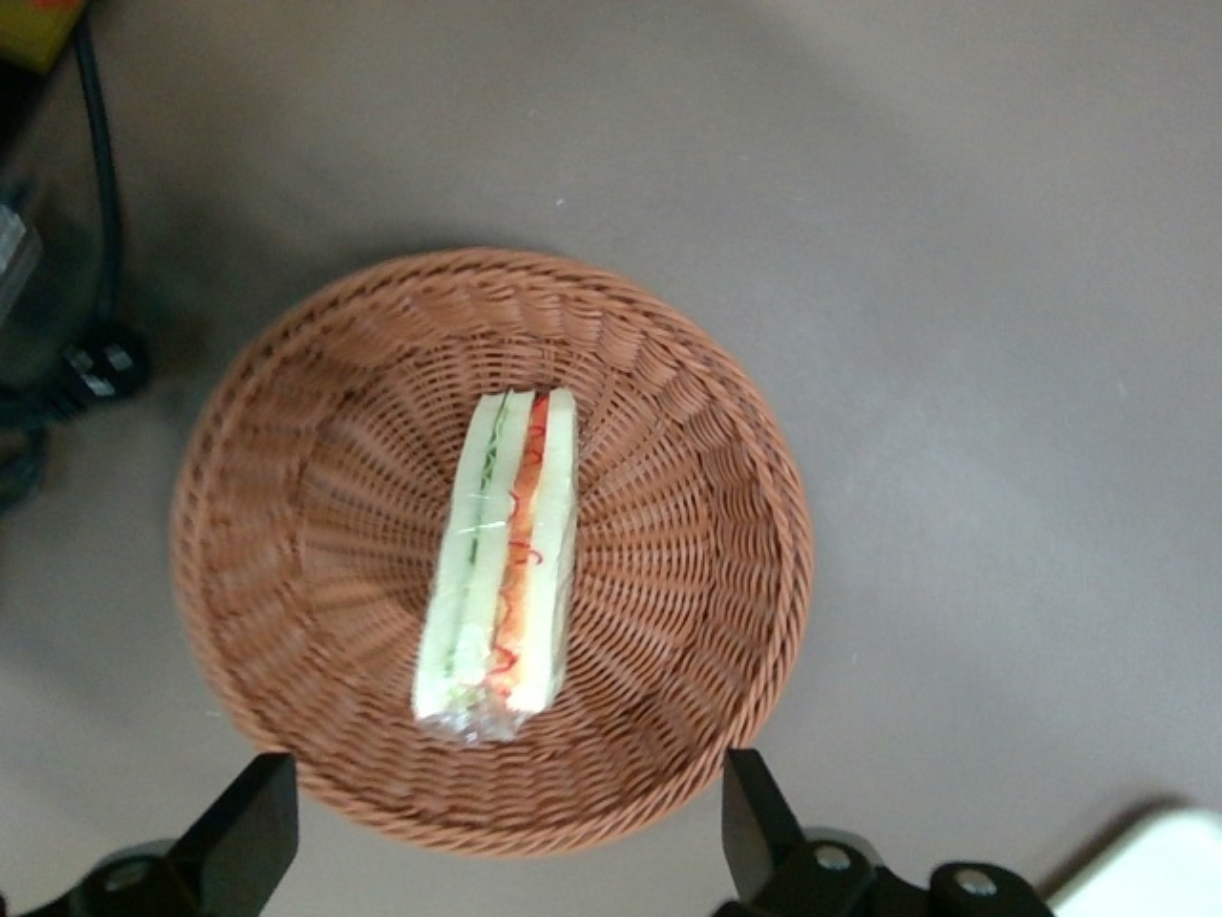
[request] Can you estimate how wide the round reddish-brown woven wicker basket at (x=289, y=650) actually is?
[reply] Roughly 28.8cm.
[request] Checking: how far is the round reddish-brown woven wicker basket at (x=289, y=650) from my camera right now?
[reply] Roughly 37.4cm.
